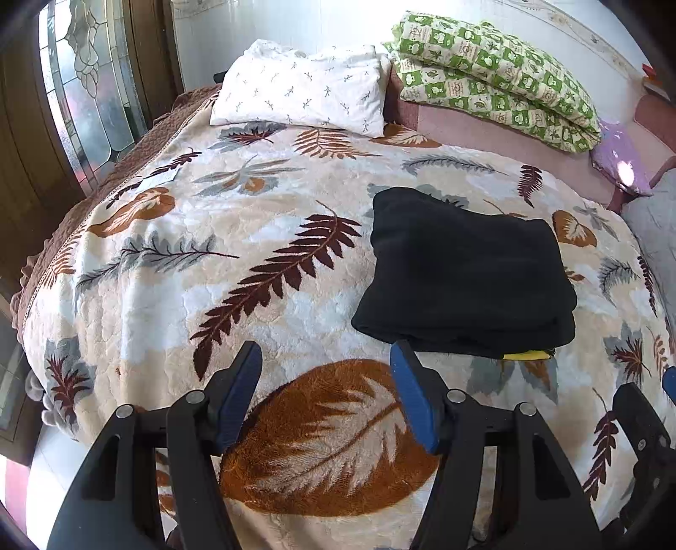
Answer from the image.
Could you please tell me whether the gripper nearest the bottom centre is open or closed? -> The gripper is open, with a clear gap between its two fingers.
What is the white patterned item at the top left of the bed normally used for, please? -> It is a pillow, normally used to support the head while resting or sleeping.
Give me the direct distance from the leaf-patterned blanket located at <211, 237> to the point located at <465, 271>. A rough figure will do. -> 25 cm
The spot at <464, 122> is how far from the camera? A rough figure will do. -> 45 cm
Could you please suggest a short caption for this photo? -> Robot grippers over a bed
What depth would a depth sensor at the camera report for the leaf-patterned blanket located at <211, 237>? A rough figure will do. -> 26 cm
